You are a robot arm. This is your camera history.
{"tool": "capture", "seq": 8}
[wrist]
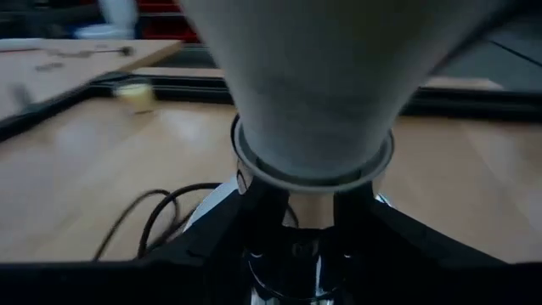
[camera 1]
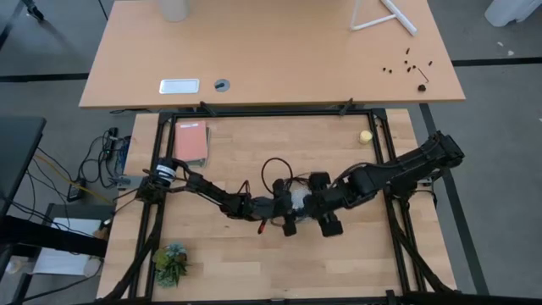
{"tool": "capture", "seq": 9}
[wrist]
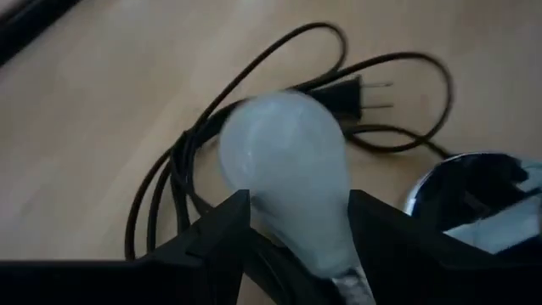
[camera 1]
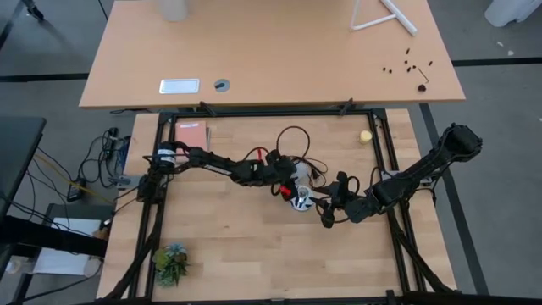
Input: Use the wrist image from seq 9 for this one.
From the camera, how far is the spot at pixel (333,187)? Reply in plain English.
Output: 11.8 cm from the camera.
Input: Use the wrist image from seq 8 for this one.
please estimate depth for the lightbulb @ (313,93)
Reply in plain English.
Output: Its depth is about 5.9 cm.
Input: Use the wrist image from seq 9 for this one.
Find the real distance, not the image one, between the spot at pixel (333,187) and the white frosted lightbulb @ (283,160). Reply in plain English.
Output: roughly 2.4 cm
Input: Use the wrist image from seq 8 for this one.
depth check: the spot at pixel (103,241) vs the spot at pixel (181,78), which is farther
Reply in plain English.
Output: My answer is the spot at pixel (181,78).
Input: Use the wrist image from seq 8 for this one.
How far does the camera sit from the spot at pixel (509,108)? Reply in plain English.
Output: Depth: 35.6 cm.
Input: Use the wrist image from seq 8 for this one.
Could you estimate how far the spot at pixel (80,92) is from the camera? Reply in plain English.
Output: About 47.9 cm.
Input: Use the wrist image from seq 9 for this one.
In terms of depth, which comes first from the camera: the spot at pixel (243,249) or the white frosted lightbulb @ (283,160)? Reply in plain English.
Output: The spot at pixel (243,249).
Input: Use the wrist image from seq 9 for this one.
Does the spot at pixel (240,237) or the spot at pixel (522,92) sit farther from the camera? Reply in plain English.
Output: The spot at pixel (522,92), it's more distant.
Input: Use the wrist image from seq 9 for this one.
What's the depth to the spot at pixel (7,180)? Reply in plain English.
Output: About 19.2 cm.
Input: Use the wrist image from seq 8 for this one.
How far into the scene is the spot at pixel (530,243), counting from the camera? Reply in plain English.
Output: 20.6 cm or so.
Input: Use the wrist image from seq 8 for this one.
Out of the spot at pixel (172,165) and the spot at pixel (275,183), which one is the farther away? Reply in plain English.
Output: The spot at pixel (172,165), it's more distant.
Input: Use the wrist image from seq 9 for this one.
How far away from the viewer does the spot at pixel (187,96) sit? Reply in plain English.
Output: It's about 20.3 cm away.
